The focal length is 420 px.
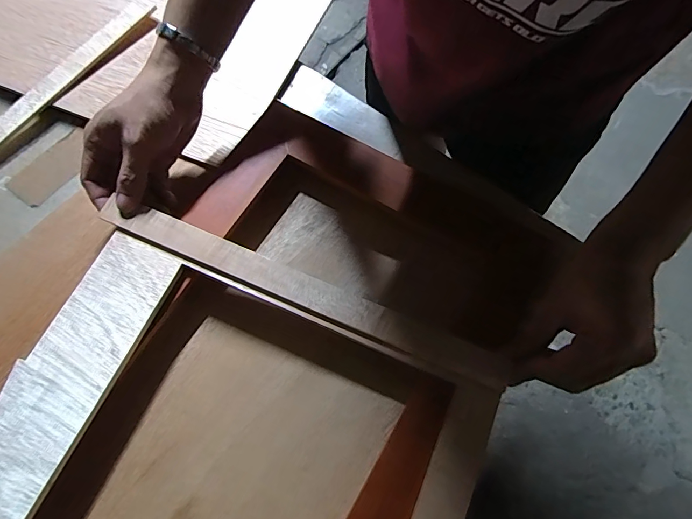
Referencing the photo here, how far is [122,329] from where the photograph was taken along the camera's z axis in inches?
13.34

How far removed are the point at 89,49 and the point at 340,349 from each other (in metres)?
0.435

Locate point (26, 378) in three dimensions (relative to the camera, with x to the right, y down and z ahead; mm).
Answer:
(-245, 91, 322)

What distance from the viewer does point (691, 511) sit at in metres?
1.002

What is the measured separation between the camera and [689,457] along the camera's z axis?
103.4cm

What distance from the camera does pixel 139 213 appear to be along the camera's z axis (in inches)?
14.47

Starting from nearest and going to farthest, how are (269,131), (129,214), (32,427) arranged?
1. (32,427)
2. (129,214)
3. (269,131)

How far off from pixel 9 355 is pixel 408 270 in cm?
36.2

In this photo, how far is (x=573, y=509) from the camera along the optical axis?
1028 millimetres

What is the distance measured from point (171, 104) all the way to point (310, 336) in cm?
24.0

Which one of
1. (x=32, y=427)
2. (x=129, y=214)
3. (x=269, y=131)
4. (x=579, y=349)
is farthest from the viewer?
(x=269, y=131)

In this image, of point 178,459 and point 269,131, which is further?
point 269,131

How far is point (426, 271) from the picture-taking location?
389mm

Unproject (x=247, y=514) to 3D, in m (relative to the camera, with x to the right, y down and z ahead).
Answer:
(-0.077, 0.199, 0.327)

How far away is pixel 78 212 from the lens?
0.419 m

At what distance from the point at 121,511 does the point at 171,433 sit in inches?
2.51

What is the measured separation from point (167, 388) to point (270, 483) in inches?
4.69

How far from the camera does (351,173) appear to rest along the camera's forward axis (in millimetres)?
403

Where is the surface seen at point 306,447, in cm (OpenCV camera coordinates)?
(-3.2, 15.4, 34.4)

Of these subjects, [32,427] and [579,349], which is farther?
[32,427]

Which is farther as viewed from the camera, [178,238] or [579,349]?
[178,238]

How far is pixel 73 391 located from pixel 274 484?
170 mm

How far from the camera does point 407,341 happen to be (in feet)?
1.095
